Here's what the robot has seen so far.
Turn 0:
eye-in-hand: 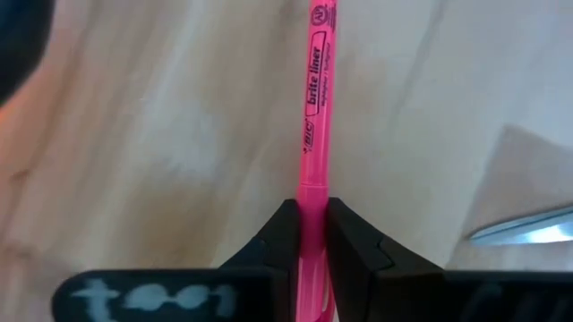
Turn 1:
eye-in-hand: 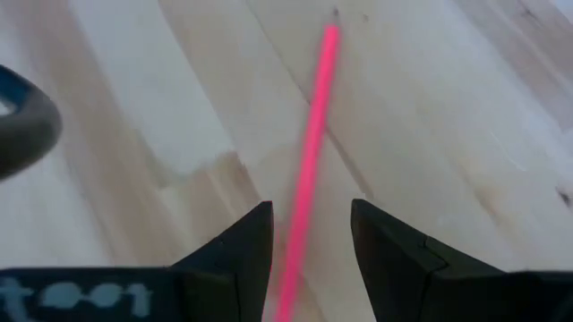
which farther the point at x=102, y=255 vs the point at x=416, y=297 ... the point at x=102, y=255
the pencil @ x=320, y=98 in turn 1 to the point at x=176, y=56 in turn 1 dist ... 81 millimetres
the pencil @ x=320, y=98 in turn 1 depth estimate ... 146 millimetres
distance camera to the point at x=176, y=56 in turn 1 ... 156 millimetres
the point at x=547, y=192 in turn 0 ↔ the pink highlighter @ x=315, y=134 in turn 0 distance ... 95 millimetres
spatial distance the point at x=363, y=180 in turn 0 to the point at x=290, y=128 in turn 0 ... 33 millimetres
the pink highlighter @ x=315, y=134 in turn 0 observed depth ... 96 millimetres
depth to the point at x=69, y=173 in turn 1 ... 149 millimetres
